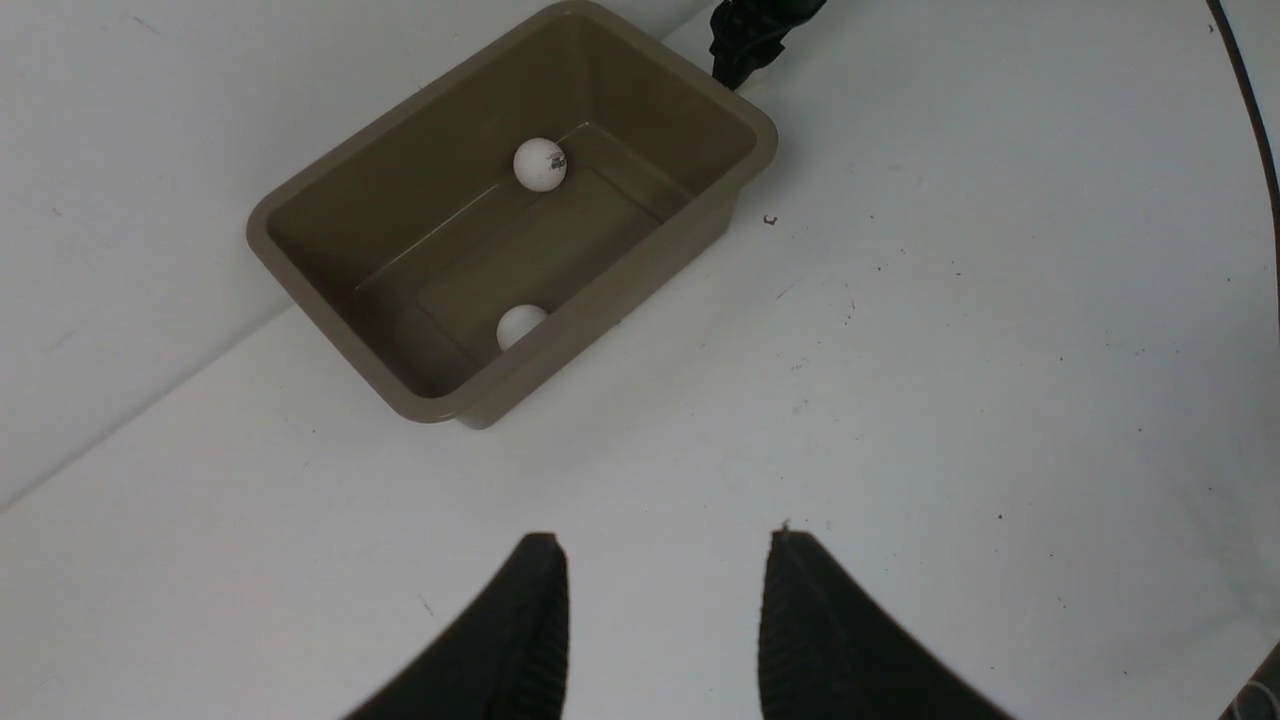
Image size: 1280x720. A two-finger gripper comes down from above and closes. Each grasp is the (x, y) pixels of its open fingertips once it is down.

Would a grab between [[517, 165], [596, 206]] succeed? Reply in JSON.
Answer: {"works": false, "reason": "blocked"}

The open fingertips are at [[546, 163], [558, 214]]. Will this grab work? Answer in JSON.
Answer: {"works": false, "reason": "blocked"}

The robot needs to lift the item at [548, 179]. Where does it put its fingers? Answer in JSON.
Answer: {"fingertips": [[521, 211], [571, 153]]}

